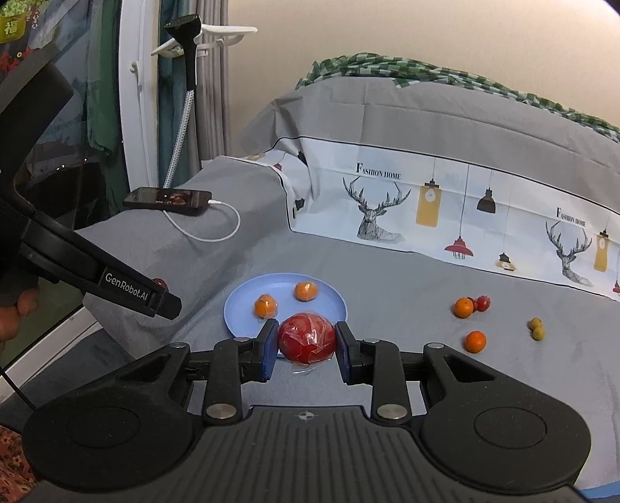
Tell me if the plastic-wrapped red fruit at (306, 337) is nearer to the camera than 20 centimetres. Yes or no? yes
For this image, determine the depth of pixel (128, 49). 77.7 centimetres
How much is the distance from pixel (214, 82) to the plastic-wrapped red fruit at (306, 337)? 119.7 centimetres
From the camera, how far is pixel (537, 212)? 62.6 centimetres
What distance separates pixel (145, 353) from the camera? 34.4 centimetres
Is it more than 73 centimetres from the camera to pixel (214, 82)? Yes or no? yes
